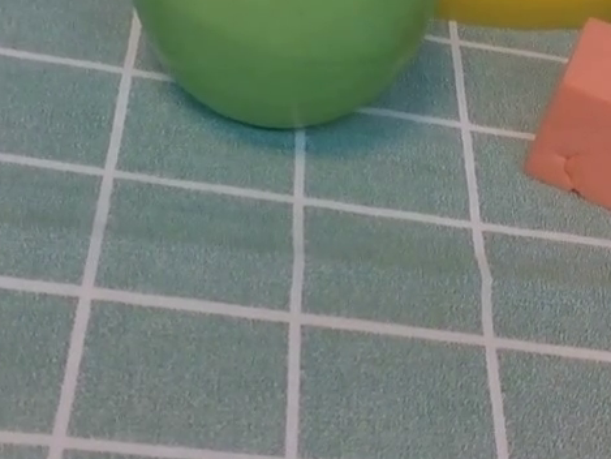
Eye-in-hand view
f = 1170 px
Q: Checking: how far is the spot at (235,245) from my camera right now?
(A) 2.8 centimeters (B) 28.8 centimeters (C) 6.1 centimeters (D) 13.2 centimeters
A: (B)
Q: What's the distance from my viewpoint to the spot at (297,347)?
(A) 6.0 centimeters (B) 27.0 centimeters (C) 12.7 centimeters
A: (B)
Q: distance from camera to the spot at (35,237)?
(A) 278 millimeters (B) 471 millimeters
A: (A)
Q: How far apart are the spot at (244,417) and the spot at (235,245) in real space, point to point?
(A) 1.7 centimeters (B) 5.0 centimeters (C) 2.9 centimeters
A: (B)
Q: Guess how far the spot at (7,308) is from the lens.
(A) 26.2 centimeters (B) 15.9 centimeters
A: (A)
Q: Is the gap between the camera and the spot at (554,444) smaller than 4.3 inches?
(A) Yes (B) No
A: (B)
